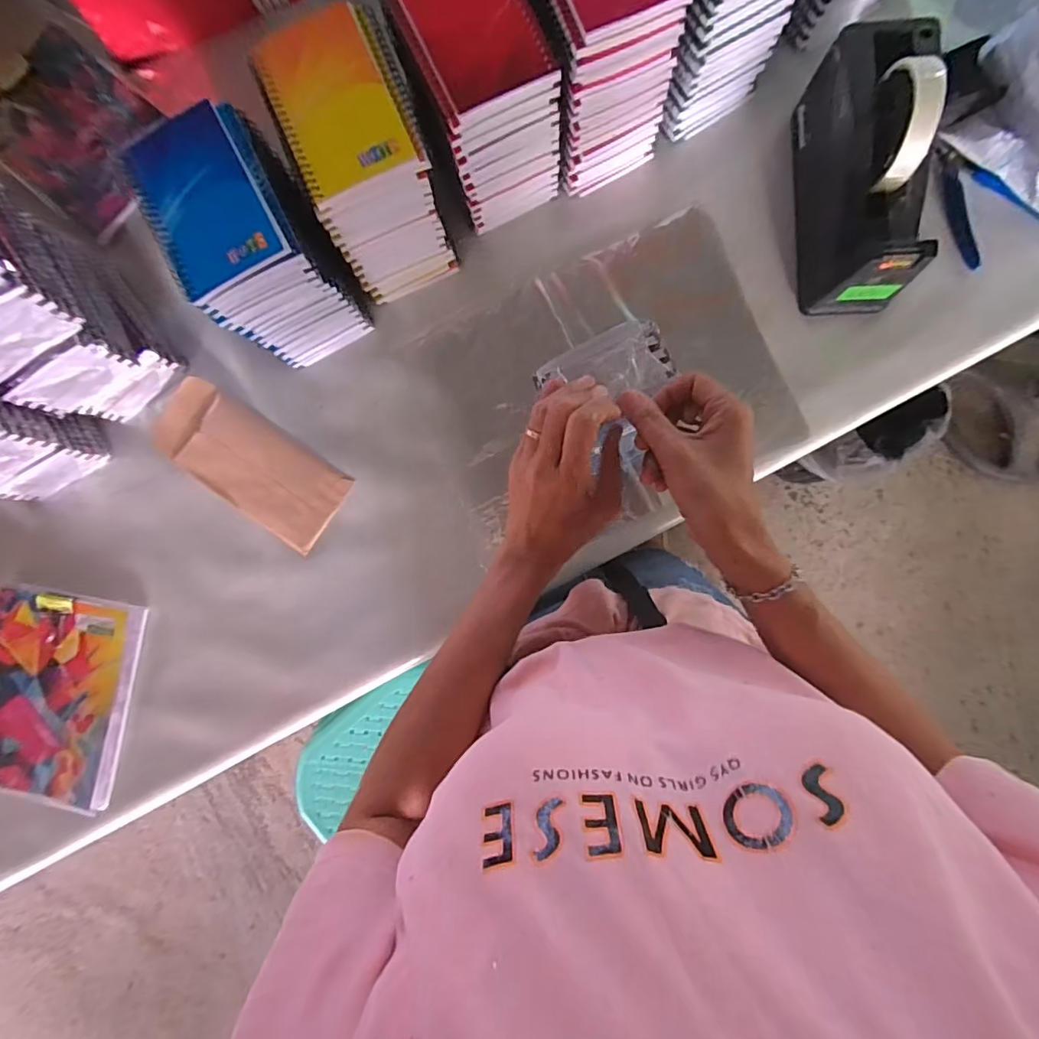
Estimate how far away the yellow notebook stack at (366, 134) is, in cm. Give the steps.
Endpoints: (299, 17), (423, 288)
Physical size ≈ 25.7 cm
Size in pixels = √((423 - 299)² + (288 - 17)²) = 298 px
Focal length ≈ 510 px
Depth = focal length · physical size / size in pixels = 510 · 25.7 / 298 = 44.0 cm
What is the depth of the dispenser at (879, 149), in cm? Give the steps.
Endpoints: (868, 22), (868, 312)
Physical size ≈ 24.8 cm
Size in pixels = 312 - 22 = 290 px
Depth = focal length · physical size / size in pixels = 510 · 24.8 / 290 = 43.6 cm
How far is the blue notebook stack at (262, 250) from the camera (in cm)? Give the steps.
Endpoints: (163, 121), (319, 361)
Physical size ≈ 25.0 cm
Size in pixels = √((319 - 163)² + (361 - 121)²) = 286 px
Depth = focal length · physical size / size in pixels = 510 · 25.0 / 286 = 44.6 cm
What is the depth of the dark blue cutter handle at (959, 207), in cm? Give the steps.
Endpoints: (945, 144), (968, 270)
Physical size ≈ 12.1 cm
Size in pixels = √((968 - 945)² + (270 - 144)²) = 128 px
Depth = focal length · physical size / size in pixels = 510 · 12.1 / 128 = 48.2 cm
